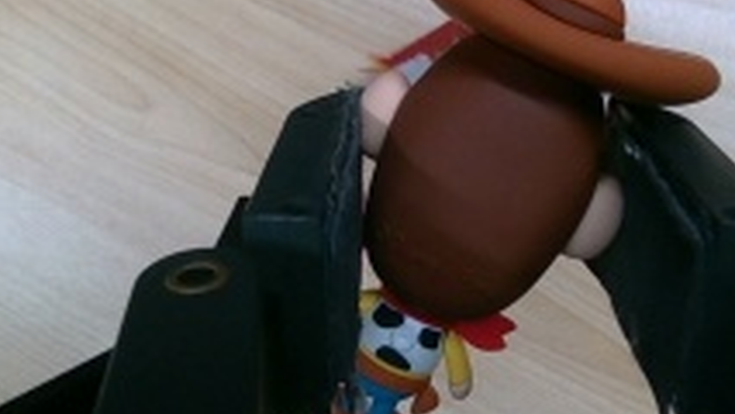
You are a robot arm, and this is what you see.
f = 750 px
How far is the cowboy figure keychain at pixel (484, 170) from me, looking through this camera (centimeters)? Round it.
About 9 cm.
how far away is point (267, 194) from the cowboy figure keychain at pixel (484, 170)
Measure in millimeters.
About 28 mm.
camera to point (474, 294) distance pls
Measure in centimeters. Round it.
About 9 cm.
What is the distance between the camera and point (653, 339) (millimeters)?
About 84 mm.
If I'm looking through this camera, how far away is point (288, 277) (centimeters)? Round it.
About 8 cm.
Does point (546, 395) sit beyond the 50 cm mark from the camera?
No.
